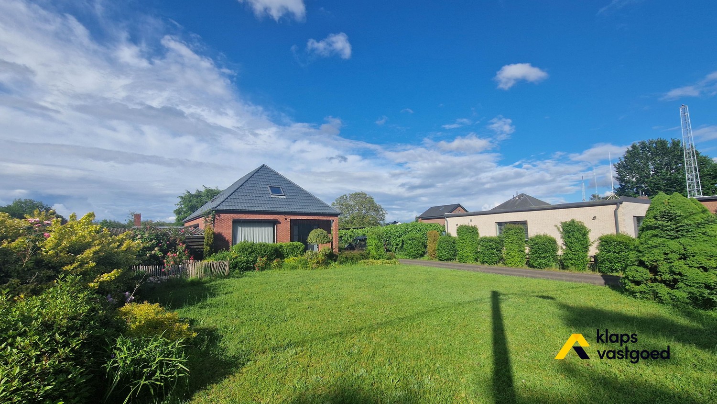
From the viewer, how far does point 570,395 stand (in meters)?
3.18

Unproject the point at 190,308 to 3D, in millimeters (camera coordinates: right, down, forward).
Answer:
(-3686, 2340, 6547)

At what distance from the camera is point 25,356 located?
89.3 inches

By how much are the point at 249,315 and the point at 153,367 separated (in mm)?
2882

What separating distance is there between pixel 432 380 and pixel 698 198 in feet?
81.4

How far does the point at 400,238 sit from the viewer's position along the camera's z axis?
67.3 ft

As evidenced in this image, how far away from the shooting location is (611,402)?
302 centimetres

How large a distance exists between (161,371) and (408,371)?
2.91 meters

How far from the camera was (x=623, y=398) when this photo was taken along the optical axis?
3.08m

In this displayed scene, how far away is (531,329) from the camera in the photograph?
16.8ft

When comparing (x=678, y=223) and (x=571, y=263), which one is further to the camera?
(x=571, y=263)

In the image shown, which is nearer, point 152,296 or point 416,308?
point 416,308

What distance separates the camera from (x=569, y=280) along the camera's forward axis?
10148mm

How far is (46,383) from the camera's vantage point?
86.1 inches

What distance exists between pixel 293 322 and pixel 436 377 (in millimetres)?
3008

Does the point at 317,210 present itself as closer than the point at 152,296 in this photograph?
No

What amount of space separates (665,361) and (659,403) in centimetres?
134

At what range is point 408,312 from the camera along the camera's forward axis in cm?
625

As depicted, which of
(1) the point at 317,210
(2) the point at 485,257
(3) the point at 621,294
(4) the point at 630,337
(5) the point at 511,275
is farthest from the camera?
(1) the point at 317,210

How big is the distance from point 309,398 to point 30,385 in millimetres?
2224

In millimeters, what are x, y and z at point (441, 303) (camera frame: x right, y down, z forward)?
(1946, 2369, 6941)

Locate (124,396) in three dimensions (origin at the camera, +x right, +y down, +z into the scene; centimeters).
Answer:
(-245, 203, 311)

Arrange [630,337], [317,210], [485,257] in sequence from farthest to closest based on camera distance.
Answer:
[317,210] > [485,257] > [630,337]
